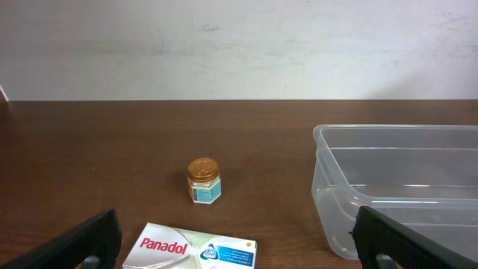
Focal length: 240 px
In the wrist cam, what up/down offset separates the end effector's pointing axis from the box at [169, 247]?
Go 13.2 cm down.
Along the approach direction, how far is the container at [399, 169] past the fingertips?
22.6 cm or so.
I need to center on the box at [169, 247]. Shift left or right?
Left, as far as I can tell.
Test item: indicate whether the jar at [203, 168] is located left or right of the gripper.
Easy: left.
